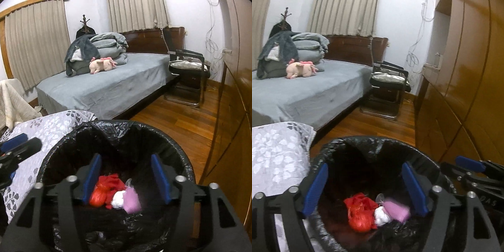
### Depth estimate for the pink bag at pixel (396, 211), please. Use inches.
11.3 inches

### Depth estimate for the red plastic bag at pixel (359, 213), please. Use inches.
10.8 inches

### Depth estimate for pixel (365, 39), please. Use inches.
77.5 inches

### Depth estimate for pixel (291, 148), please. Use inches.
10.5 inches

### Depth estimate for pixel (313, 225), please. Use inches.
5.1 inches

### Depth estimate for pixel (343, 92), please. Use inches.
46.1 inches

### Can you tell how far the grey floral cushion at pixel (259, 152) is from the camera, in inches?
8.8 inches

### What distance separates the round trash bin at pixel (417, 159) from the camera, in inches?
13.9 inches

